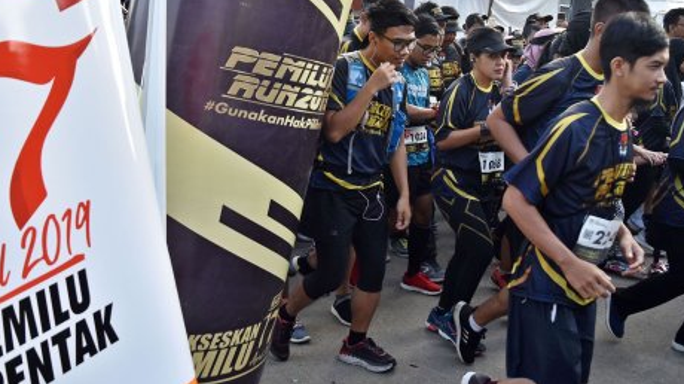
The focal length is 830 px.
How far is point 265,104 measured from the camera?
2.78 meters

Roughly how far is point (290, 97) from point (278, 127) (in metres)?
0.11

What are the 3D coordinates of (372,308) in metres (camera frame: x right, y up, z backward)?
(0.16, -0.59, -4.24)

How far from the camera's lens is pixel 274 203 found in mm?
2914

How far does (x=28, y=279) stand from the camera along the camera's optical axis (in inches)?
53.3

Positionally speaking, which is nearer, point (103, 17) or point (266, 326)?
point (103, 17)

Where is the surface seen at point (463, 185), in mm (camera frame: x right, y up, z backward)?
(702, 39, -4798)

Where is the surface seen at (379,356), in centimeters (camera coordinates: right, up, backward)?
(19, -83, -424)

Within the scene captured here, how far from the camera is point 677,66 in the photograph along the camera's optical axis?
6.34m

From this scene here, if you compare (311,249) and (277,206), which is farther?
(311,249)

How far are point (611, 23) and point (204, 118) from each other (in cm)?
148

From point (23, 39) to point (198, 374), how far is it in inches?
72.9

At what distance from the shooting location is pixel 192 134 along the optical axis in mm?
2693

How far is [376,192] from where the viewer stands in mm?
4167

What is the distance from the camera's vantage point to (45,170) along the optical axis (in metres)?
1.34

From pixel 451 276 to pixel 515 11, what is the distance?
15417mm

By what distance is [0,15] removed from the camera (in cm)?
125

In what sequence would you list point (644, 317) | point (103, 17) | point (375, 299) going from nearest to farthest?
1. point (103, 17)
2. point (375, 299)
3. point (644, 317)

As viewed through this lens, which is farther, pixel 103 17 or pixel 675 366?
pixel 675 366

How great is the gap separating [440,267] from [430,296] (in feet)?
2.24

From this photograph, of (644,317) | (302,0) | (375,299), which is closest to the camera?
(302,0)

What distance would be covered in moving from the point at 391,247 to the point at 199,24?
4.12 meters

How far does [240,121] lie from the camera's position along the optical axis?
8.98 ft
